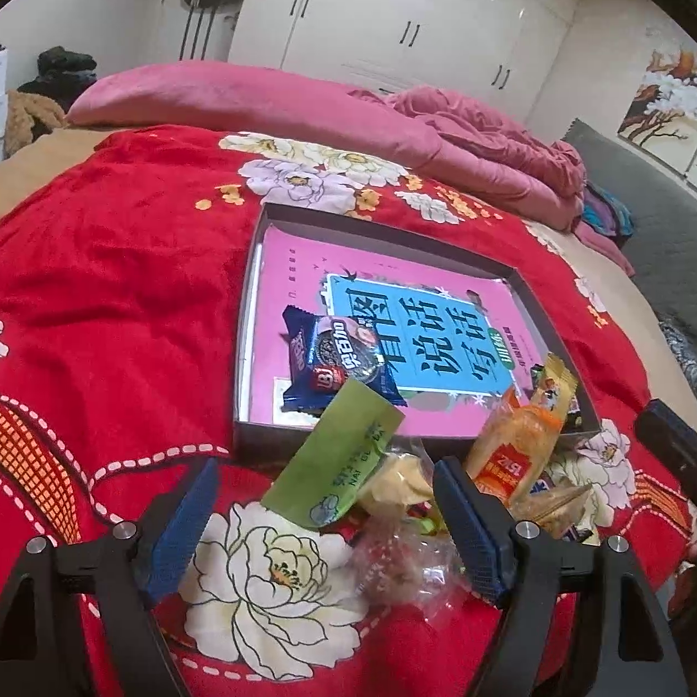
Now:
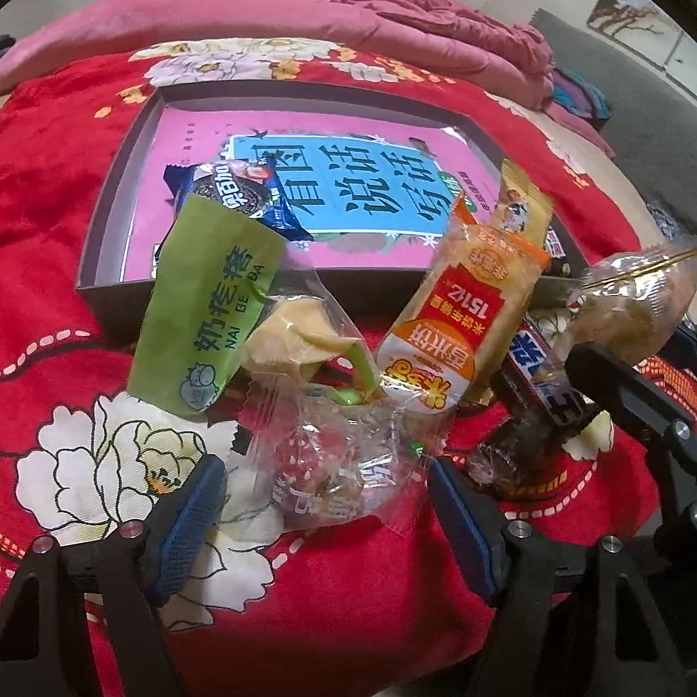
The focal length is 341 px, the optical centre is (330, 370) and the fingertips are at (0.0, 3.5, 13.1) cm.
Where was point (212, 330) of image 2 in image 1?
[344, 473]
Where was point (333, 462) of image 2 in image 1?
[408, 562]
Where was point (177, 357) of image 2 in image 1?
[312, 488]
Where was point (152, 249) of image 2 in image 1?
[274, 384]
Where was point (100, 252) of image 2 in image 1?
[242, 385]
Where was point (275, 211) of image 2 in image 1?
[381, 377]
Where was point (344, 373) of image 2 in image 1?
[427, 508]
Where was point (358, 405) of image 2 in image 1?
[432, 535]
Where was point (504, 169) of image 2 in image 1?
[547, 360]
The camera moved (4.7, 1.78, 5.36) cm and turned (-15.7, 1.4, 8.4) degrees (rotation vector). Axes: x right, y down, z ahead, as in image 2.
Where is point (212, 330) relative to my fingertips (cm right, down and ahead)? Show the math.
In image 1: (344, 473)
Lens distortion: small
Without the rotation = (344, 473) rotated by (15.7, -1.4, -8.4) degrees = (343, 374)
Shift in x = 343 - 212 = 131 px
Pixels from centre = 343 - 330 = 13 px
Depth = (focal length * move right - pixels from centre * move ahead) / shift = (341 * 4.7 - 13 * 5.36) / 131 = (1602.7 - 69.68) / 131 = 1533.02 / 131 = 11.7 cm
Right of the camera ≈ -4.2 cm
Down from the camera ≈ -1.4 cm
From the fingertips = (right, down, depth) - fingertips = (-4.2, -1.4, 11.7) - (0.0, 3.5, 13.1) = (-4.2, -4.9, -1.4) cm
Between the fingers? no
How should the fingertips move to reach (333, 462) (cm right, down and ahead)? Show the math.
In image 1: (408, 562)
Lens distortion: too large to triangulate
Depth ≈ 10.3 cm
Right of the camera = (x - centre x) * depth / focal length = (333 - 330) * 10.3 / 341 = 0.1 cm
Down from the camera = (y - centre y) * depth / focal length = (462 - 370) * 10.3 / 341 = 2.8 cm
From the fingertips = (right, down, depth) - fingertips = (0.1, 2.8, 10.3) - (0.0, 3.5, 13.1) = (0.1, -0.7, -2.8) cm
Between the fingers? maybe
